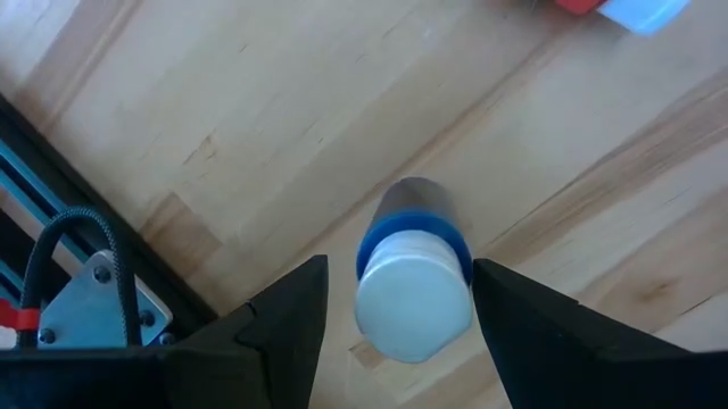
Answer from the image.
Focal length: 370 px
distance from fingertips to the upright blue bottle seen at (412, 267) (millimeters): 28
